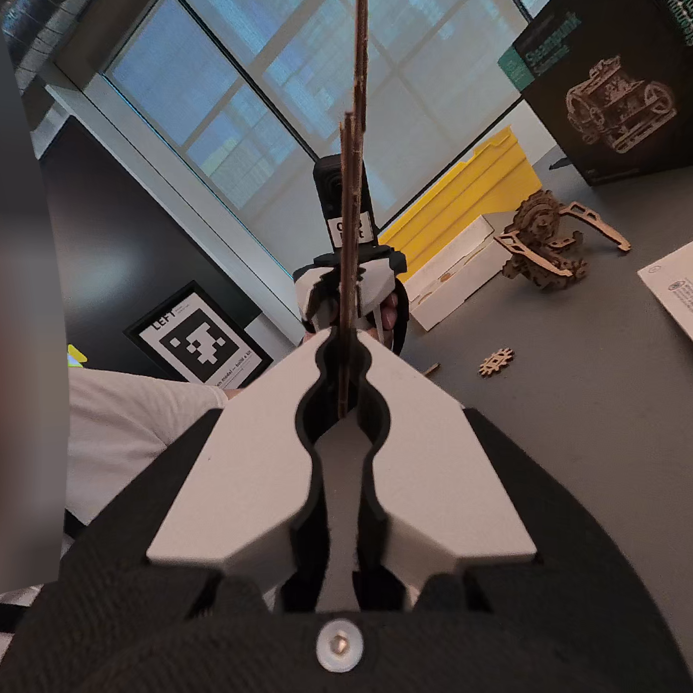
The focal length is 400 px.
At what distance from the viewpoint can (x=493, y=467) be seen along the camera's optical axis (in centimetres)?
7.9

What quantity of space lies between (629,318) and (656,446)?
104mm

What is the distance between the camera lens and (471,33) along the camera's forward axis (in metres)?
2.705

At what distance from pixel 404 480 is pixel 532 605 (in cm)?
2.8

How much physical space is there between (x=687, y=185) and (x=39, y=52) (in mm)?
3106

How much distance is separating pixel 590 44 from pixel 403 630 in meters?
0.427

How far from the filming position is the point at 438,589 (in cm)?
5.7

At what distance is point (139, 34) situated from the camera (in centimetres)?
279.6

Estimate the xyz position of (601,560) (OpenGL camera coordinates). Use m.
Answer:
(0.040, -0.034, -0.062)

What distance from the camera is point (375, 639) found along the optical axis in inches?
1.93

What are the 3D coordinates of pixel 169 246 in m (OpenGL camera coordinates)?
(-0.688, 0.381, -1.597)

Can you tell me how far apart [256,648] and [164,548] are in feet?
0.081

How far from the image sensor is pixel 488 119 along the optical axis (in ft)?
9.257

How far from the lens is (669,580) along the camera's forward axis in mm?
126

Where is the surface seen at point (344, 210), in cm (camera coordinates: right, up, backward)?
(0.0, 4.3, -13.3)

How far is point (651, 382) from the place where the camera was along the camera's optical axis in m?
0.194

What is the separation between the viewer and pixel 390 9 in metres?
2.698
